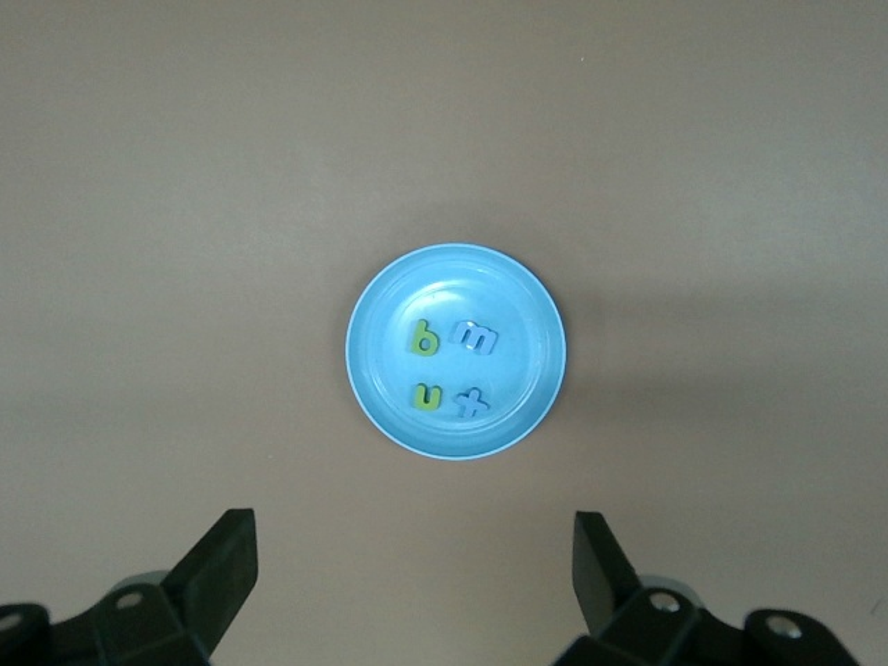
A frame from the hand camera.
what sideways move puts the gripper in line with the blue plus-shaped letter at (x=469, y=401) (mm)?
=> 30 millimeters right
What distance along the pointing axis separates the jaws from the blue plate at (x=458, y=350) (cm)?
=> 34.9 centimeters
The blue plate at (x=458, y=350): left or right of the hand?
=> right
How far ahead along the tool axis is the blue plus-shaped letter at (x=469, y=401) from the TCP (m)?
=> 0.346 meters
